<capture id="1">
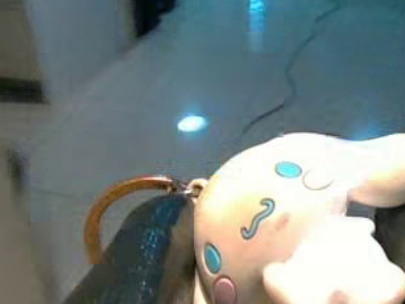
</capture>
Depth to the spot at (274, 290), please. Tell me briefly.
About 8.1 cm from the camera.
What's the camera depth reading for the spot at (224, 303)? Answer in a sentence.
The camera is 8.6 cm from the spot at (224, 303).
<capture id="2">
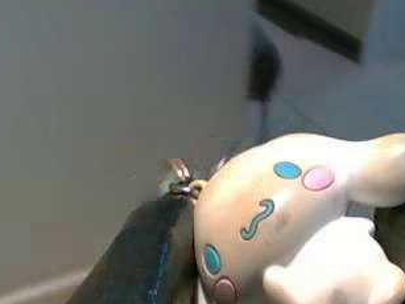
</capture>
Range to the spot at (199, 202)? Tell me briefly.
9.0 cm.
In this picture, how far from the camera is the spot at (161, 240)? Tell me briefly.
7.9 cm.
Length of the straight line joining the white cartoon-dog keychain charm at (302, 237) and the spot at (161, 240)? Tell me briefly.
About 2.1 cm, straight-line.
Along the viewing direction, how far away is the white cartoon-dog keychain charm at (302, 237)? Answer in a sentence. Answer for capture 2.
I'd estimate 8.0 cm.
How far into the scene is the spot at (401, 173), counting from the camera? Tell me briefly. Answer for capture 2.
Around 8.3 cm.
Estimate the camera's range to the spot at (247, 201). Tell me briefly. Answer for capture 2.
Roughly 8.3 cm.
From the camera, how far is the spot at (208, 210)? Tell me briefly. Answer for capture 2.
Somewhere near 8.6 cm.
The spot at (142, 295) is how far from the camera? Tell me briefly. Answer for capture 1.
About 6.8 cm.
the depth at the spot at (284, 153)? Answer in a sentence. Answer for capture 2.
The spot at (284, 153) sits about 8.7 cm away.
